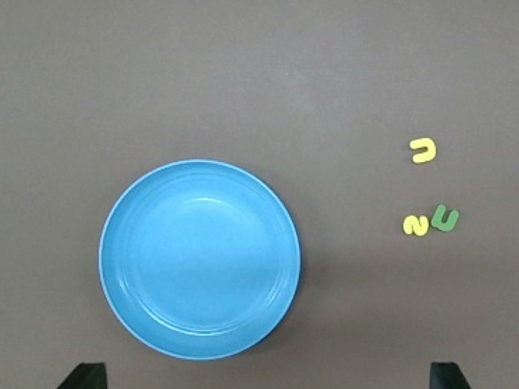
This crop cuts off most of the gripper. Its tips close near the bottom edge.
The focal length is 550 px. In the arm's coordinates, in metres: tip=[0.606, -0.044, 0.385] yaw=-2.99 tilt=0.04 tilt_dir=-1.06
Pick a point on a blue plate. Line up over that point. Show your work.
Blue plate: pixel (198, 243)
Spot straight below the gripper: (301, 211)
Offset right in the image ≈ -0.106 m
Offset up in the image ≈ -0.030 m
Image right, in the arm's axes = (cos(yaw), sin(yaw)) = (cos(-2.99), sin(-2.99)) = (-0.989, -0.151)
Image up, in the arm's axes = (-sin(yaw), cos(yaw)) = (0.151, -0.989)
Move = offset right · image right + offset up · image up = -0.106 · (-0.989, -0.151) + (-0.030) · (0.151, -0.989) = (0.100, 0.046) m
Target = tip + move = (0.606, -0.044) + (0.100, 0.046) = (0.706, 0.002) m
Length of the move = √(0.100² + 0.046²) = 0.110 m
Already lined up (within 0.02 m)? 0.110 ≥ 0.02, so no
